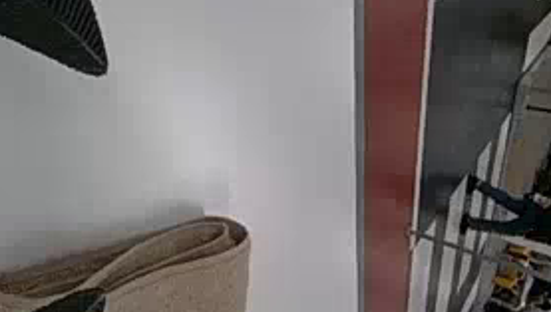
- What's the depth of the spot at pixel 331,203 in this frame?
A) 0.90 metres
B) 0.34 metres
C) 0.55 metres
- C
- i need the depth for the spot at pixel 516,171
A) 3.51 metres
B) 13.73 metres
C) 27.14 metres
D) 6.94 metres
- D
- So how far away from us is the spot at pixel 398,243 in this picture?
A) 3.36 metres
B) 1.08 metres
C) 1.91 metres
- A
